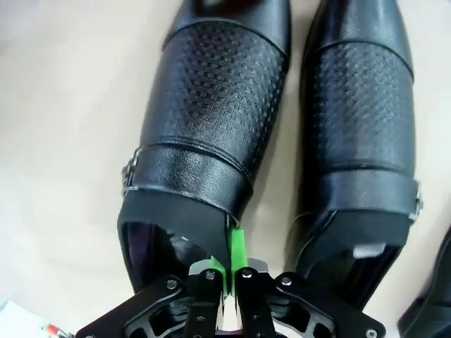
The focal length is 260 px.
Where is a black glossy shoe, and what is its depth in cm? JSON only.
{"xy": [190, 172], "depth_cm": 11.3}
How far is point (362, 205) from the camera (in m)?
0.113
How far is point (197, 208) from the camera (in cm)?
11.2
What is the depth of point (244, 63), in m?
0.121
